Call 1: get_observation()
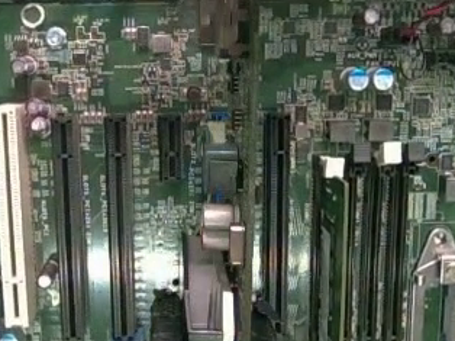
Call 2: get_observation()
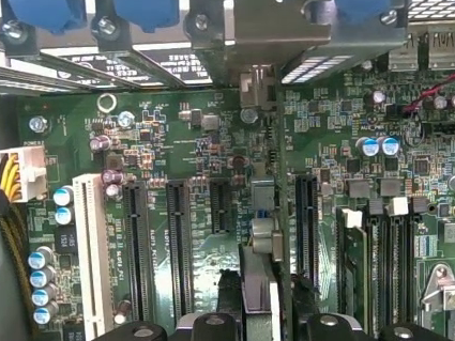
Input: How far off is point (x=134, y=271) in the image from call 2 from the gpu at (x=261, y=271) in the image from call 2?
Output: Around 88 mm, point to point.
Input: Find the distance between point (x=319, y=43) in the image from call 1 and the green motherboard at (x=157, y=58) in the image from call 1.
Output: They're about 63 mm apart.
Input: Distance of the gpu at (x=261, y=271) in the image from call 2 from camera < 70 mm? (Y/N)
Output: N
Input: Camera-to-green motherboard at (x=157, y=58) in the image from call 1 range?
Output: Approximately 217 mm.
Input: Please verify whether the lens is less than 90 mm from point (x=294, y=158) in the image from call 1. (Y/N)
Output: N
